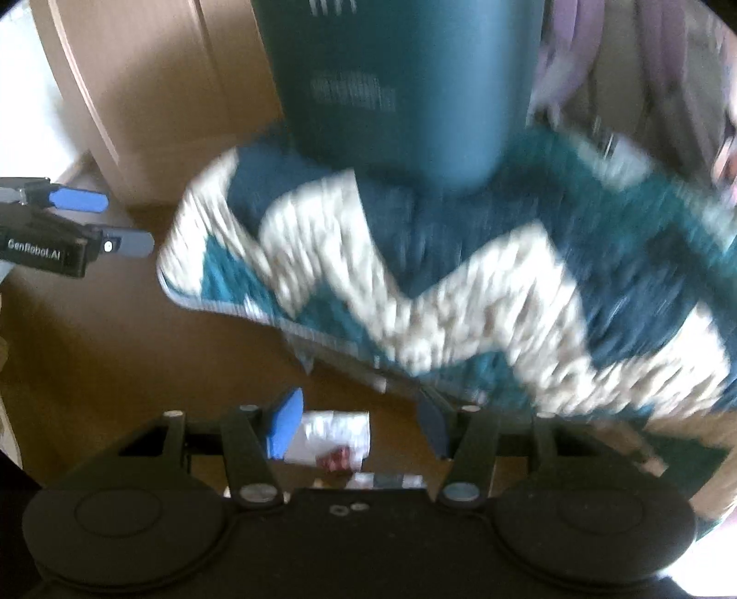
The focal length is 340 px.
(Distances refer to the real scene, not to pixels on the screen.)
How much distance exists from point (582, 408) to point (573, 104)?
0.320m

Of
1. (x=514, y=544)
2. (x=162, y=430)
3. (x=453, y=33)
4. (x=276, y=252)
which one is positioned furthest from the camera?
(x=276, y=252)

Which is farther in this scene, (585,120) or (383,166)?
(585,120)

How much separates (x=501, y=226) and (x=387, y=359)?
0.513 ft

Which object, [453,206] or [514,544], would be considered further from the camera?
[453,206]

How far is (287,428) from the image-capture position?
0.105 metres

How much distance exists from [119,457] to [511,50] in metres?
0.261

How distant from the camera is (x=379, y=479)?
46.7 cm

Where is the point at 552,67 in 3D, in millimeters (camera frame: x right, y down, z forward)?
(206, -262, 254)

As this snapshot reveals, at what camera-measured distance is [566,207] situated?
0.219 meters

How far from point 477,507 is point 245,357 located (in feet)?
2.024

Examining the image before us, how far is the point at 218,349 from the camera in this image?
633 millimetres

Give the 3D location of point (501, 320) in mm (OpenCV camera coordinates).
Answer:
(90, 7, 209)

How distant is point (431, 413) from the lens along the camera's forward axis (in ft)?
0.349

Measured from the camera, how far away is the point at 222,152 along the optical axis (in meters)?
0.755

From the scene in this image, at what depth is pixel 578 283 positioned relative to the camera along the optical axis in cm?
17.9

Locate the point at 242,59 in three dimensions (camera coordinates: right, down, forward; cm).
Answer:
(-24.6, -51.4, 52.9)

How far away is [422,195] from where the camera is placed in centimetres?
23.0

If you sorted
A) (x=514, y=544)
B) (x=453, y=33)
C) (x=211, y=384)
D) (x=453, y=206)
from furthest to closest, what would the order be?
(x=211, y=384) > (x=453, y=206) > (x=453, y=33) > (x=514, y=544)

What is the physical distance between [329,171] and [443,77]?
0.124 metres

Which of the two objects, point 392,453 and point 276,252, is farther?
point 392,453

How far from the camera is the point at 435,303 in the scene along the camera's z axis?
0.229 metres

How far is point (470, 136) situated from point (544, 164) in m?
0.113
